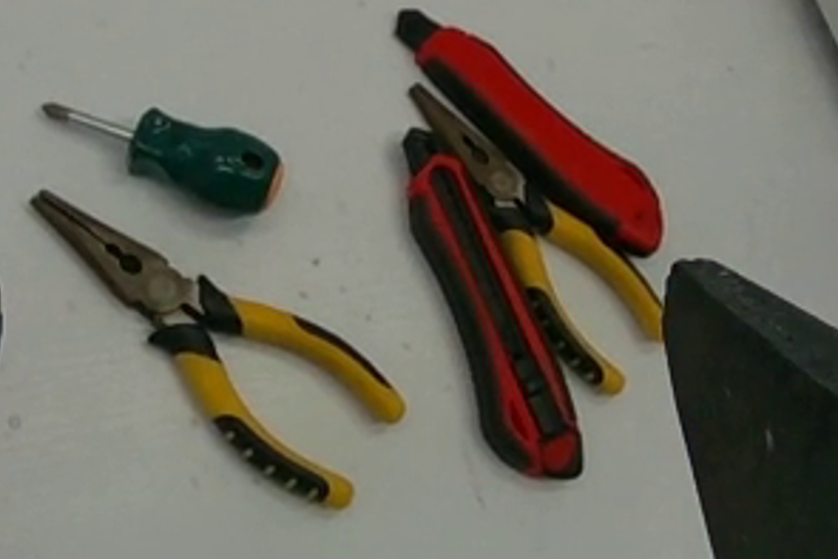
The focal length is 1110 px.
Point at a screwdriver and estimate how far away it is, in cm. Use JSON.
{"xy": [222, 165], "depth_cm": 42.9}
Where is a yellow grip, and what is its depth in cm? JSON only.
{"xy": [271, 327], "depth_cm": 42.8}
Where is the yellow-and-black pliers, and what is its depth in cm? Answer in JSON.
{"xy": [524, 214], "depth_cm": 49.5}
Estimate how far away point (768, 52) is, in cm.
61.1
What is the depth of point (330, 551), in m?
0.414
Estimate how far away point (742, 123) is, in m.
0.582
